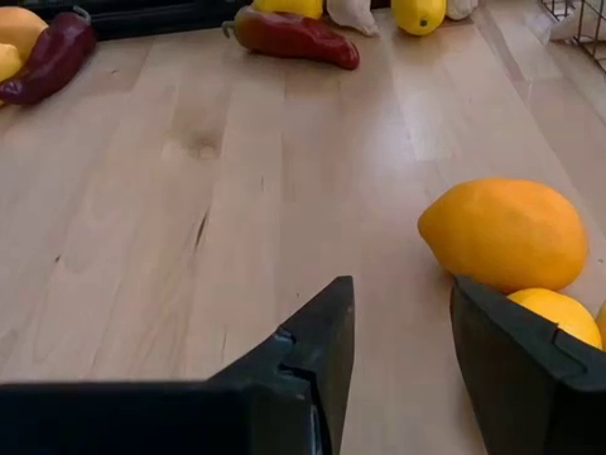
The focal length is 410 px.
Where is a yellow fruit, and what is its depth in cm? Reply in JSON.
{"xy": [503, 231], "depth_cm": 18.3}
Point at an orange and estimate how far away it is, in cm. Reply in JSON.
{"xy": [553, 305], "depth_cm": 16.4}
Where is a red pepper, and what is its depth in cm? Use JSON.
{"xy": [67, 38], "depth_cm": 38.0}
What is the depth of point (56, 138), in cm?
33.0
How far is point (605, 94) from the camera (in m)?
0.319
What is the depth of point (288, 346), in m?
0.068
